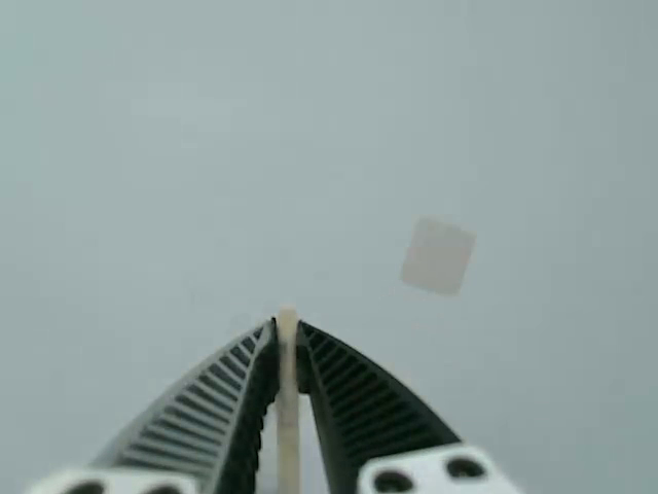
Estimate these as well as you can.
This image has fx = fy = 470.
nearer the camera, the point at (90, 164) or the point at (605, 118): point at (90, 164)
the point at (366, 134) ↔ the point at (92, 191) distance (inches): 6.3
est. distance the point at (605, 118) to the point at (90, 164) (inches): 12.5
